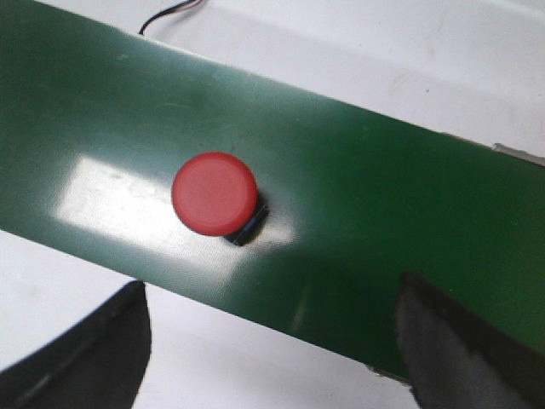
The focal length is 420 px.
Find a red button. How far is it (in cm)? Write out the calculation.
Pixel: (215, 187)
Edge pixels: (172, 193), (257, 193)
Apparent size = 257 - 172 = 85 px
Actual size: about 3.3 cm
Distance from the camera = focal length * actual size / apparent size = 420 * 3.3 / 85 = 16.3 cm
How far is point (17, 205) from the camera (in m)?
0.255
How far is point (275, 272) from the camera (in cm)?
24.8
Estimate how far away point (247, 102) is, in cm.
26.2
